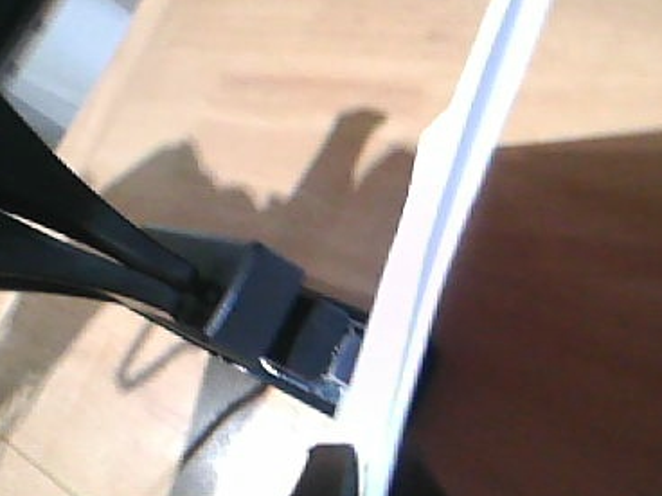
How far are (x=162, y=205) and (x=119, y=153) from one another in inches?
2.61

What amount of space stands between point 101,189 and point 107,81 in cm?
7.8

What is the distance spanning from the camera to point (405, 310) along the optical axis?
0.399 ft

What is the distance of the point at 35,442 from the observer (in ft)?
1.360

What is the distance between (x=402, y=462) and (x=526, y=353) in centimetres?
15.6

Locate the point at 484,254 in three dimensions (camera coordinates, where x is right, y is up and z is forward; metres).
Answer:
(0.049, -0.002, 0.284)

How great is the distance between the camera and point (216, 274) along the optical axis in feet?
0.801

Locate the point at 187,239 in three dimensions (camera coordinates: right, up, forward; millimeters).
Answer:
(-43, 2, 266)

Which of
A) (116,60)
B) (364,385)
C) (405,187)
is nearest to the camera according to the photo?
(364,385)

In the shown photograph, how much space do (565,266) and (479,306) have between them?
31 mm

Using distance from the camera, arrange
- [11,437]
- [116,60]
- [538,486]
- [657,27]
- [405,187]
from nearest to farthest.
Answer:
[538,486] → [657,27] → [405,187] → [11,437] → [116,60]

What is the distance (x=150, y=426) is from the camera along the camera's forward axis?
1.190 ft

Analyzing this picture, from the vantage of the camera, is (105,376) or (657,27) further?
(105,376)

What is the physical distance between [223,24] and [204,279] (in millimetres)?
269

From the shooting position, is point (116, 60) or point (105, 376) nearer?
point (105, 376)

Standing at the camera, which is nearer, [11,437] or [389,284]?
[389,284]

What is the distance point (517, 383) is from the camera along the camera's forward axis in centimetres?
25.3

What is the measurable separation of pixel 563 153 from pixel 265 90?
0.632 feet

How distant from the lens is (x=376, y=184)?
35.2 cm

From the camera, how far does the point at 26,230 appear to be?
0.236 meters

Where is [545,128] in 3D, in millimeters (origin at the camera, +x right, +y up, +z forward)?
(70, 39, 290)

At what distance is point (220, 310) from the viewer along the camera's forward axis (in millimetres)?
235

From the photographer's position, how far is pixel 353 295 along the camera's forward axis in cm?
32.3
